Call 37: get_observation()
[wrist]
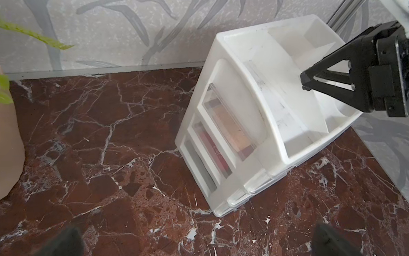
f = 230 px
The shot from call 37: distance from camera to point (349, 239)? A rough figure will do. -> Approximately 51 centimeters.
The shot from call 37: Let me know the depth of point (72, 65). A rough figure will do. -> Its depth is about 52 centimeters.
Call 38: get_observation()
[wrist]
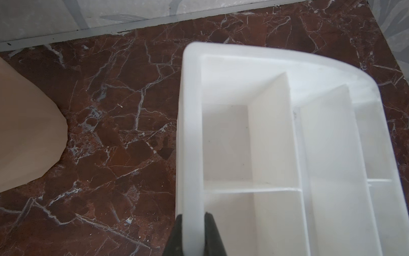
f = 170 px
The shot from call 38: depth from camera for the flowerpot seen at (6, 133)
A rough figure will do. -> Close to 17 centimeters.
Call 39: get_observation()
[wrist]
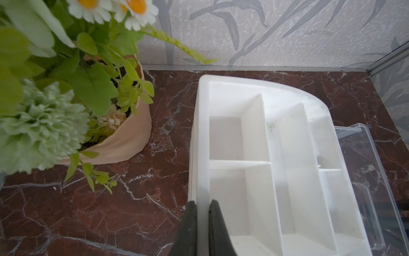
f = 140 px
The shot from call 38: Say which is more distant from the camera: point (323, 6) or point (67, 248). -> Point (323, 6).
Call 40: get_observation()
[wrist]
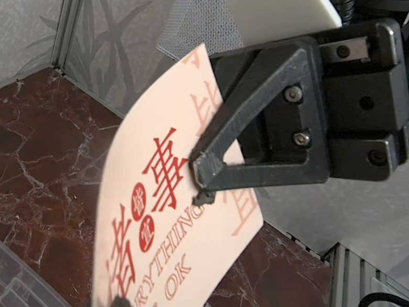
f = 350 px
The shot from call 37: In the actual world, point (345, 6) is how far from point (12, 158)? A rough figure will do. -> Looks like 90 centimeters.
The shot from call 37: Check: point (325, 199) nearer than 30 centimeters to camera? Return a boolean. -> false
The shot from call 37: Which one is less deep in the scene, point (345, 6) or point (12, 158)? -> I'd say point (12, 158).
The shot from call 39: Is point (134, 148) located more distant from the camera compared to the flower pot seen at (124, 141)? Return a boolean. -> true
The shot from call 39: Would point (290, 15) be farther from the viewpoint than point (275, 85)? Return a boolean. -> true
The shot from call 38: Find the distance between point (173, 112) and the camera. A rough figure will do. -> Roughly 35 centimeters from the viewpoint.
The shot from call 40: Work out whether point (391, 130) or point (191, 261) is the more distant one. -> My answer is point (391, 130).
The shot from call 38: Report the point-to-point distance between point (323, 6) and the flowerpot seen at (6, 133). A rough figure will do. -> They're about 70 centimeters apart.
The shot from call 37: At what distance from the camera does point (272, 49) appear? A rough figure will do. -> Maybe 33 centimeters.
